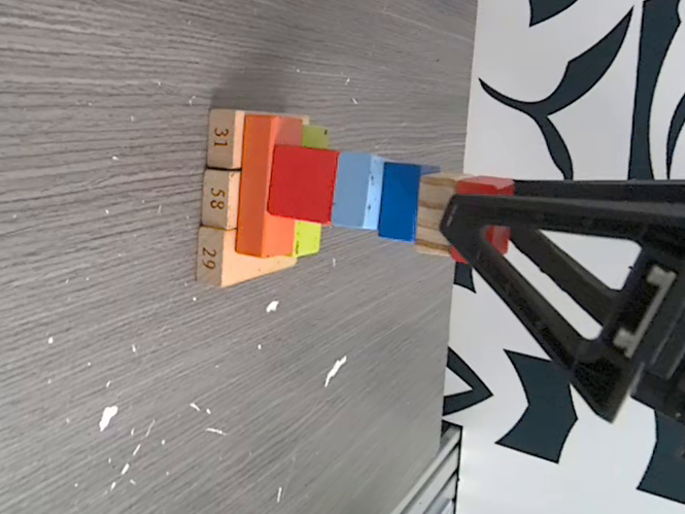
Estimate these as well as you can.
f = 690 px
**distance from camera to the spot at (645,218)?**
25.2 centimeters

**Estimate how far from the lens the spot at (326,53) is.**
41.0 centimeters

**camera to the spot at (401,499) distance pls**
67.2 centimeters

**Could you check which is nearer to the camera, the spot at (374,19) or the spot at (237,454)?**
the spot at (237,454)

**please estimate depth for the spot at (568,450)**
79.4 centimeters

